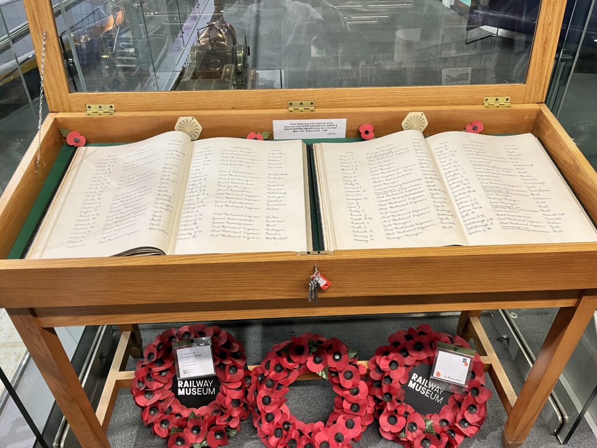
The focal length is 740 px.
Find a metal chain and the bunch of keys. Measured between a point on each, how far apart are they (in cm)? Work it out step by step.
Metal chain: pixel (41, 101), depth ≈ 178.8 cm
Bunch of keys: pixel (316, 284), depth ≈ 154.3 cm
Offset in the image plane ≈ 78.4 cm
Depth offset = 178.8 − 154.3 = 24.5 cm
Total distance = √(offset in the image plane² + depth offset²) = √(78.4² + 24.5²) = 82.1 cm
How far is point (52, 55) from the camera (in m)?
1.793
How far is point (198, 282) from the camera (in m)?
1.545
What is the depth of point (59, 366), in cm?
169.6
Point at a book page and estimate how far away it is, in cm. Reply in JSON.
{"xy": [116, 200], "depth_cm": 169.9}
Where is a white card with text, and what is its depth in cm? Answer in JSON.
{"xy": [309, 129], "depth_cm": 188.4}
